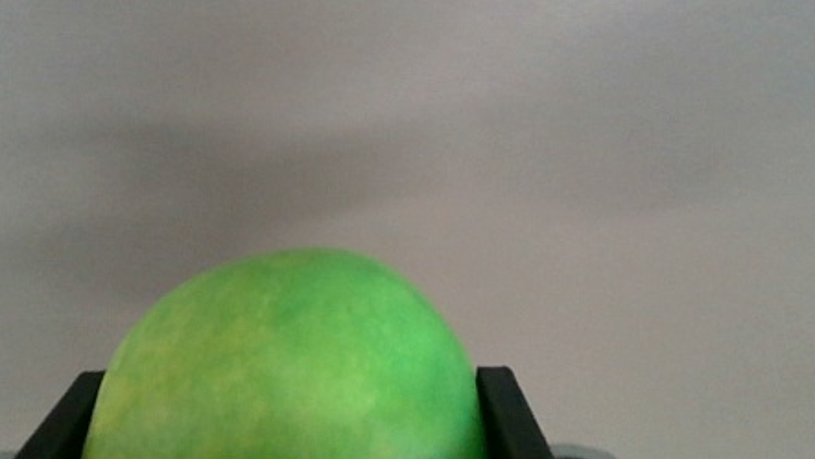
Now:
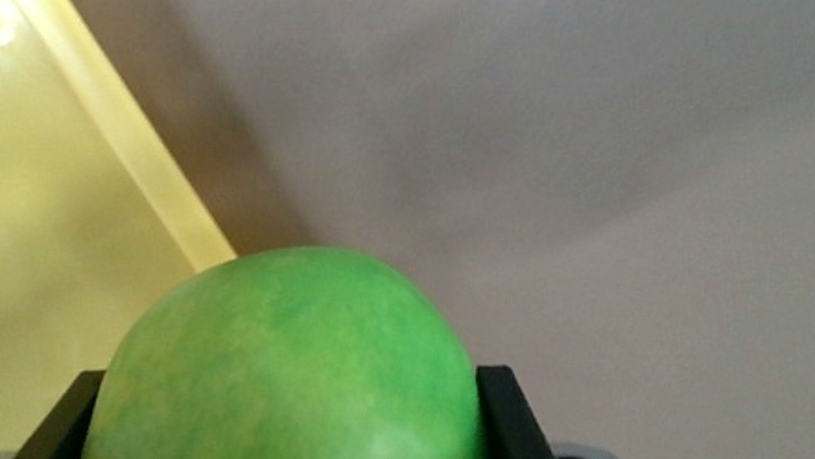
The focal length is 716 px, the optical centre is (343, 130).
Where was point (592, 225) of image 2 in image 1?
[23, 313]
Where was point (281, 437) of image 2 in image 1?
moved
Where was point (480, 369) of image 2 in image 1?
on the gripper
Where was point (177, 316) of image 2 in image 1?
moved
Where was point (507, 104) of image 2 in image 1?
out of view
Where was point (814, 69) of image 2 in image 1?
[197, 250]
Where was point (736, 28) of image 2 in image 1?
[136, 207]
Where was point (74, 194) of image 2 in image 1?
out of view
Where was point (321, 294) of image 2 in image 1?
moved
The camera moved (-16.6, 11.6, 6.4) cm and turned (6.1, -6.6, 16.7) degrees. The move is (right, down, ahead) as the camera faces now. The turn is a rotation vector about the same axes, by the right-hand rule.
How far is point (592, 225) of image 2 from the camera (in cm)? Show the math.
Same point in image 1: (23, 313)
Lens distortion: small
Corrected for the turn = (23, 313) rotated by (-6.1, 6.6, -16.7) degrees = (182, 461)
Parallax in x = 182 - 592 = -410 px
Pixels from centre = 182 - 343 = -161 px
Depth = (focal length · move right - pixels from centre · move ahead) / parallax = (716 · (-16.6) - (-161) · 6.4) / (-410) = (-11885.6 - (-1030.4)) / (-410) = -10855.2 / (-410) = 26.5 cm
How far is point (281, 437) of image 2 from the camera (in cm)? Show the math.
Same point in image 1: it moved, so can't triangulate
Depth ≈ 11.3 cm
